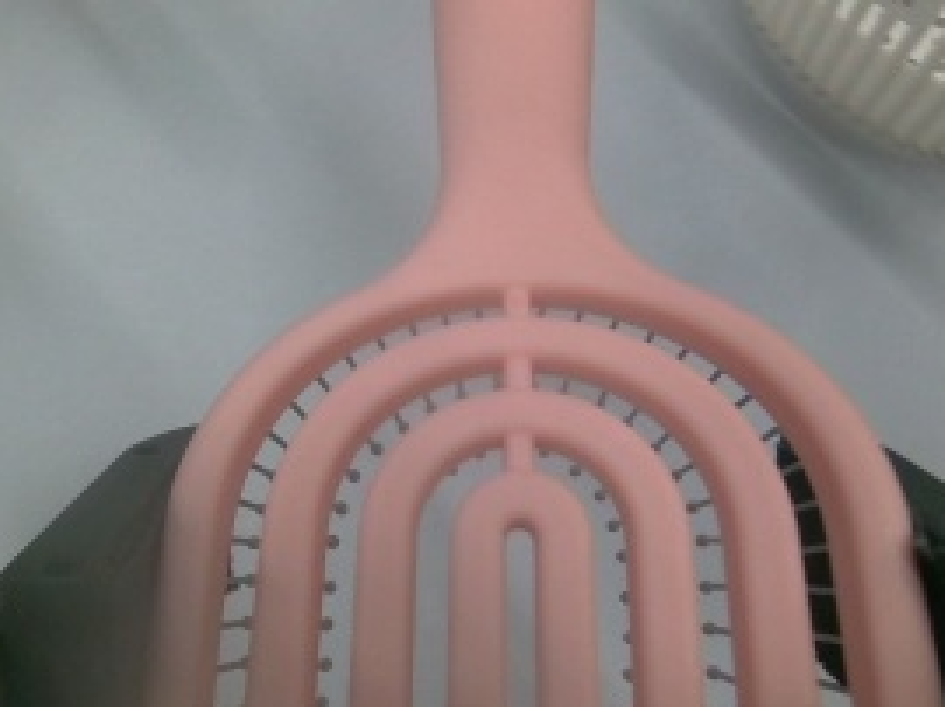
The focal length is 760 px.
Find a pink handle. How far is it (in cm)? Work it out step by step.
Pixel: (512, 43)
Endpoints: (442, 106), (589, 106)
Span in the image = 589 − 442 = 147 px
True span ≈ 1.7 cm
Depth = focal length × true span ÷ span in the image = 760 × 1.7 ÷ 147 = 8.8 cm
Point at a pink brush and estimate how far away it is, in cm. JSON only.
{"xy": [621, 365], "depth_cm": 7.6}
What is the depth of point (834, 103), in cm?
23.4
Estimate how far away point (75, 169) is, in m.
0.26
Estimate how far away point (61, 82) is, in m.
0.27
